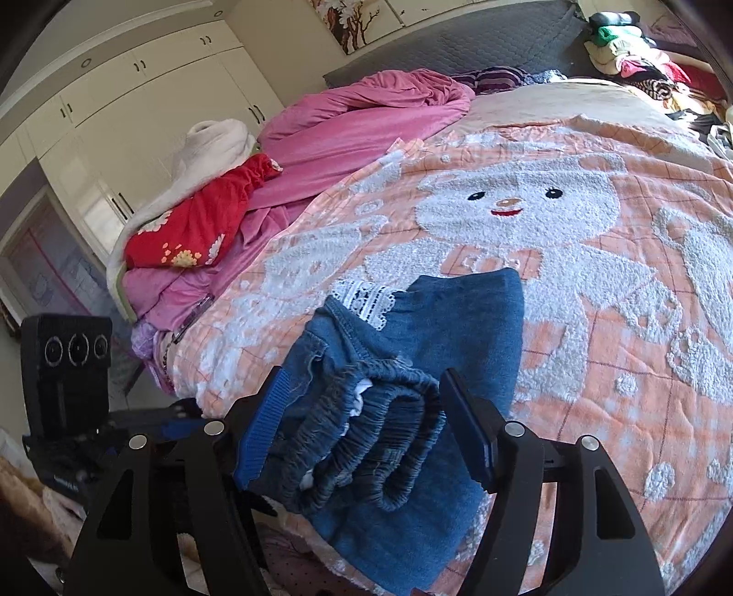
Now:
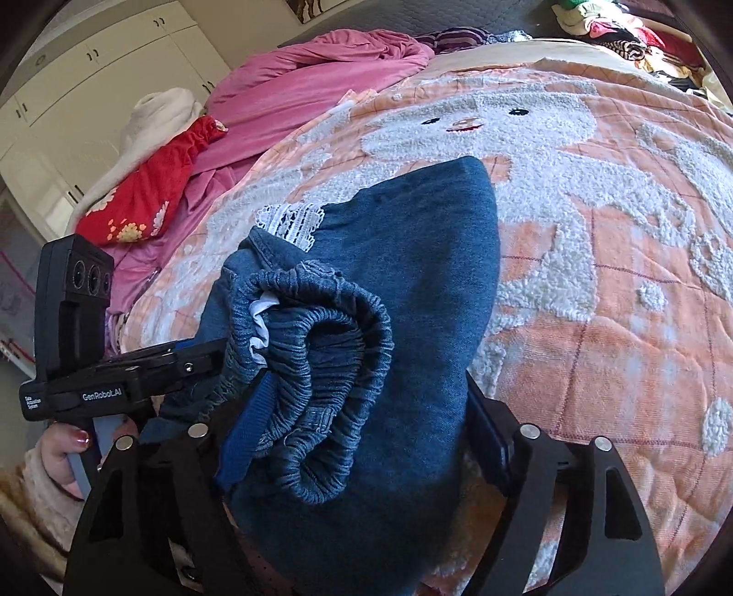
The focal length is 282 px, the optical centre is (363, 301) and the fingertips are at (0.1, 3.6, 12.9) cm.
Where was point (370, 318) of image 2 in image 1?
[434, 397]
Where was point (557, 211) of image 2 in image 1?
[569, 313]
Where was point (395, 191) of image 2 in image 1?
[451, 291]
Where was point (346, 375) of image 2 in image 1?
[411, 430]
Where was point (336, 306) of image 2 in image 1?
[413, 388]
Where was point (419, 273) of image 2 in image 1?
[465, 363]
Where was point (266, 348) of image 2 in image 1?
[358, 415]
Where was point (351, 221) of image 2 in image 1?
[416, 309]
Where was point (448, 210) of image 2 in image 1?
[489, 316]
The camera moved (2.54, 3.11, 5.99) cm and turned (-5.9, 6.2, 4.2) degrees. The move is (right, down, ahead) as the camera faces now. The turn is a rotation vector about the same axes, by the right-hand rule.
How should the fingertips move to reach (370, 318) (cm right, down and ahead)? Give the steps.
Match in image 1: (434, 397)
Lens distortion: too large to triangulate
Estimated depth ≈ 11.0 cm
Right of the camera = (x - centre x) * depth / focal length = (370 - 363) * 11.0 / 282 = 0.3 cm
Down from the camera = (y - centre y) * depth / focal length = (318 - 301) * 11.0 / 282 = 0.7 cm
Offset = (right, down, depth) - fingertips = (0.3, 0.7, 11.0) - (0.1, 3.6, 12.9) = (0.2, -2.9, -1.9) cm
Is that point where the fingertips would close? no
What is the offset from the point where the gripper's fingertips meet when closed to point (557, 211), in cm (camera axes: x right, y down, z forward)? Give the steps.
Match in image 1: (569, 313)
Lens distortion: too large to triangulate
Estimated depth ≈ 12.8 cm
Right of the camera ≈ 11.2 cm
Down from the camera ≈ -5.2 cm
Offset = (right, down, depth) - fingertips = (11.2, -5.2, 12.8) - (0.1, 3.6, 12.9) = (11.1, -8.8, -0.1) cm
Is that point where the fingertips would close? no
